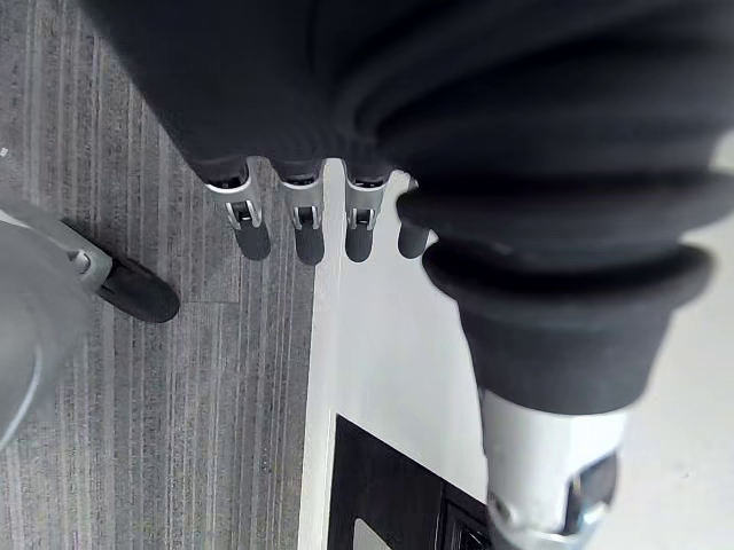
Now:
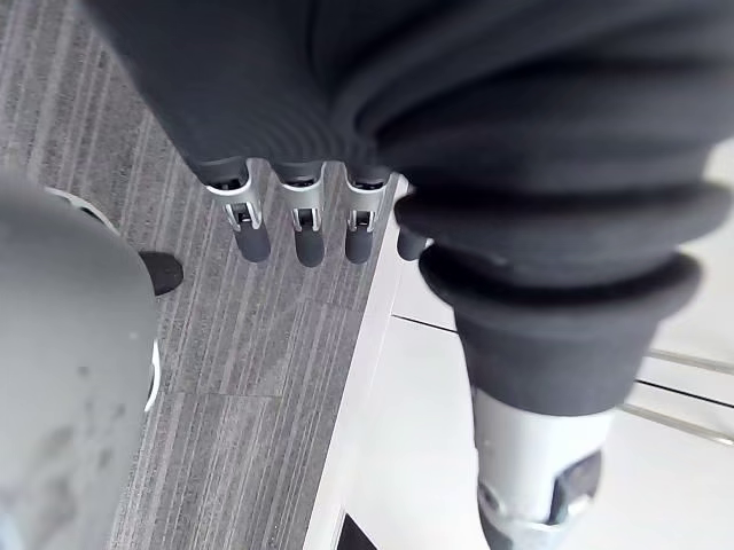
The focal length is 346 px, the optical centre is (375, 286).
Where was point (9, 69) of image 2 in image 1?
out of view
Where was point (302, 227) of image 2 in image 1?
on the gripper
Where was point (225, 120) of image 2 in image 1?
on the gripper
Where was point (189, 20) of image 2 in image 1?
on the gripper
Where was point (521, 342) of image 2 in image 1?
on the gripper
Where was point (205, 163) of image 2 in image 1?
on the gripper
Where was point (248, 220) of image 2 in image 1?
on the gripper
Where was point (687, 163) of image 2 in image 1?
on the gripper
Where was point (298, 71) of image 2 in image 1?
on the gripper
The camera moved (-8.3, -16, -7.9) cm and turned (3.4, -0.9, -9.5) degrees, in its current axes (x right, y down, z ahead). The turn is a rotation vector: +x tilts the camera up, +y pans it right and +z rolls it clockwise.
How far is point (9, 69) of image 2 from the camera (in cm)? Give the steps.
Match in image 1: out of view, so can't triangulate
Depth ≈ 40.8 cm
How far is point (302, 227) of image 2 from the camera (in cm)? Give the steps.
Match in image 1: it moves with the camera, so can't triangulate
Depth ≈ 17.2 cm
